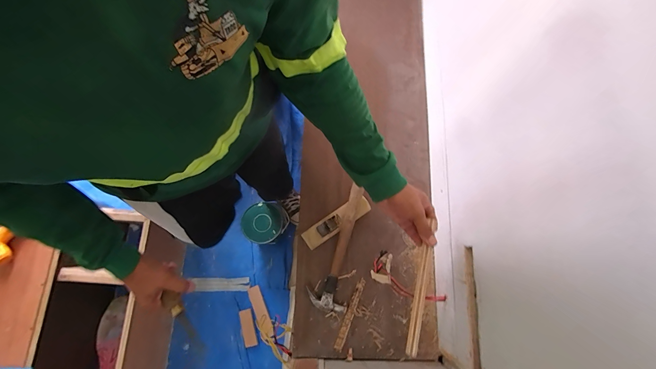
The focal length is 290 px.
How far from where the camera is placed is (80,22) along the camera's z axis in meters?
0.175

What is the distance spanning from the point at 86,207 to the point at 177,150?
26.2 centimetres

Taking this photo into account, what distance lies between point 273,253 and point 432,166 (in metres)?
0.880

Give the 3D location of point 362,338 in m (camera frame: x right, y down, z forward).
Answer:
(0.083, 0.366, 0.689)

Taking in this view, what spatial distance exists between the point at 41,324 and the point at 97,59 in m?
1.254

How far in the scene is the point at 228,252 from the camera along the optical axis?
4.474 ft

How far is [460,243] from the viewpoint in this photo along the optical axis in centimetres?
59.3

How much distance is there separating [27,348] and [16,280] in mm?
226

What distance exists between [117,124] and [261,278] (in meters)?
1.193

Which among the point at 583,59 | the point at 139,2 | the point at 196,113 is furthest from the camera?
the point at 583,59

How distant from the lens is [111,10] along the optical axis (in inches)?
7.04

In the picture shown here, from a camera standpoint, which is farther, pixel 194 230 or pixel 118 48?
pixel 194 230

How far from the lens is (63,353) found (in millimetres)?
1067

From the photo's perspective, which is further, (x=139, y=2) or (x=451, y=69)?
(x=451, y=69)

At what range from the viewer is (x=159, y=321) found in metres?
1.179

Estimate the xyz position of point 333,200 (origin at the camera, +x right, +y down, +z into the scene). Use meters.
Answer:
(0.014, 0.041, 0.745)

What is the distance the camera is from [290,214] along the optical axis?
4.512ft

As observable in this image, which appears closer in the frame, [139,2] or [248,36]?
[139,2]

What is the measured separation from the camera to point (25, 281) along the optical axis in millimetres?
988

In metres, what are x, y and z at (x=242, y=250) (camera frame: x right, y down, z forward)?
(-0.403, 0.315, 1.369)

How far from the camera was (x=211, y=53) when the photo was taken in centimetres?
24.6

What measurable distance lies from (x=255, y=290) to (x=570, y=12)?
4.421 ft

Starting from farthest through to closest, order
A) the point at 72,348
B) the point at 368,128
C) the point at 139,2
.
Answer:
1. the point at 72,348
2. the point at 368,128
3. the point at 139,2
